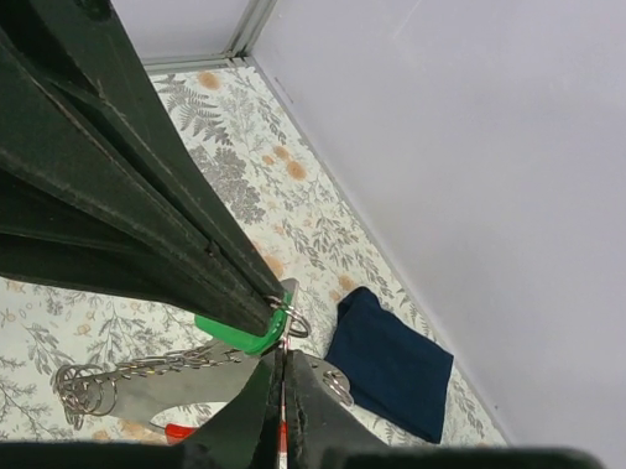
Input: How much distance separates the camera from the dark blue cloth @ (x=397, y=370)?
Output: approximately 737 mm
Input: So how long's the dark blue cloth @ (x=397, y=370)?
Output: approximately 223 mm
